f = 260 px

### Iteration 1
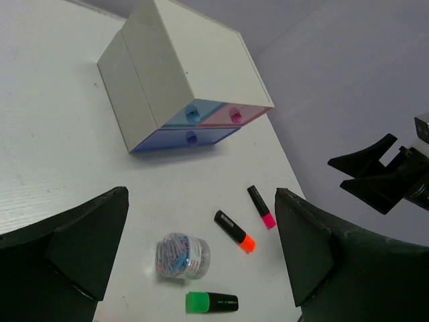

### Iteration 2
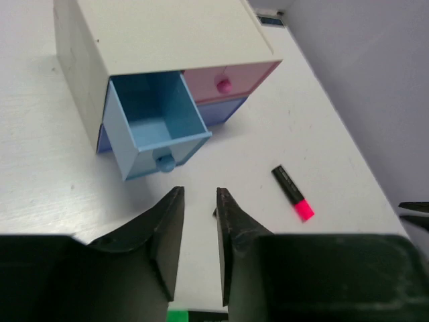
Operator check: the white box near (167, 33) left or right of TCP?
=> Left.
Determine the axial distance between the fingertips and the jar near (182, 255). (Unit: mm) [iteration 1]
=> 46 millimeters.

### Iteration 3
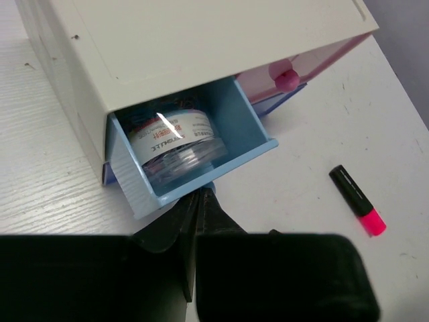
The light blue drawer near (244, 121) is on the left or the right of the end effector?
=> Right.
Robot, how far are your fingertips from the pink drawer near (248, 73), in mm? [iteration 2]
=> 245 millimeters.

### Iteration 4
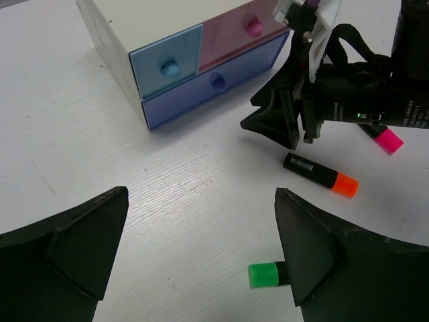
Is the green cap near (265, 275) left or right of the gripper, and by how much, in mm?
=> 72 millimeters right.
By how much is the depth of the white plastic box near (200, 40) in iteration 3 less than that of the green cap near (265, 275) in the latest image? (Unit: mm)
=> 172 millimeters.

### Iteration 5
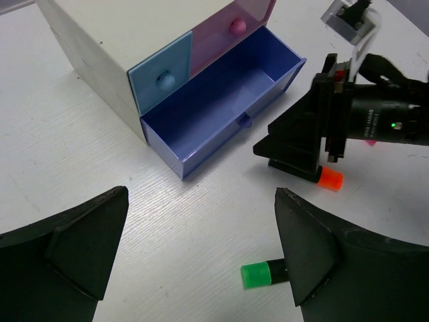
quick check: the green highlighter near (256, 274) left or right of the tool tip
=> Right.

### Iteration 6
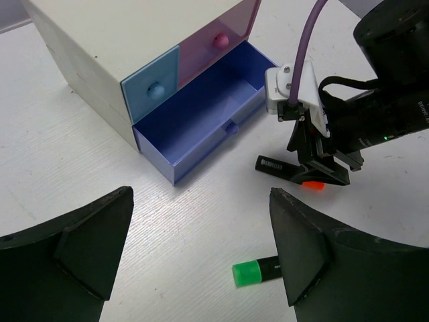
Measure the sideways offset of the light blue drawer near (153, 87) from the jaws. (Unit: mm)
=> 57 millimeters left.
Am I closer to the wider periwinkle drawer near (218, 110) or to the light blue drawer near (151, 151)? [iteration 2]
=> The light blue drawer.
